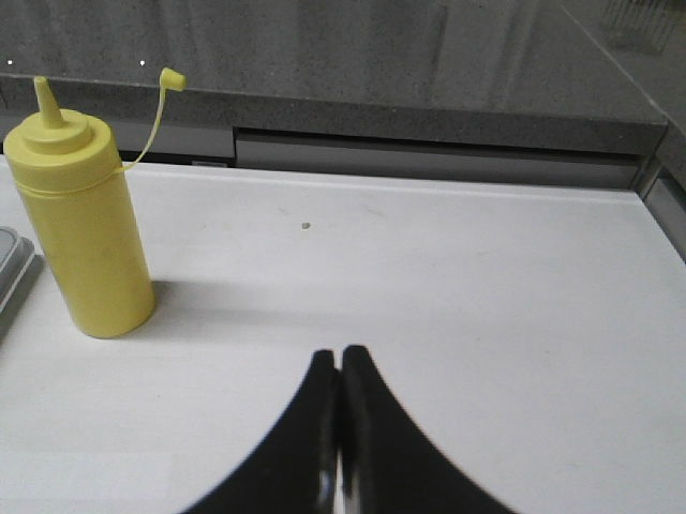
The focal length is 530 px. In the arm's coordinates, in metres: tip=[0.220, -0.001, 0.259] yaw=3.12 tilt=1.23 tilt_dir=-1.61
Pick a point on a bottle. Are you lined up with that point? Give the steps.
Bottle: pixel (62, 154)
Going straight down, the gripper lands: below the picture
Gap right in the picture: about -0.161 m
Gap up in the picture: about 0.201 m
Picture right, in the arm's axes = (cos(yaw), sin(yaw)) = (cos(3.12), sin(3.12)) = (-1.000, 0.022)
Picture up, in the arm's axes = (-sin(yaw), cos(yaw)) = (-0.022, -1.000)
Move = gap right * picture right + gap up * picture up = -0.161 * (-1.000, 0.022) + 0.201 * (-0.022, -1.000) = (0.157, -0.205) m
Goal = tip + move = (0.220, -0.001) + (0.157, -0.205) = (0.377, -0.206) m
Distance to move = sqrt(0.157^2 + (-0.205)^2) = 0.258 m
Lined up (within 0.02 m)? 0.258 >= 0.02, so no
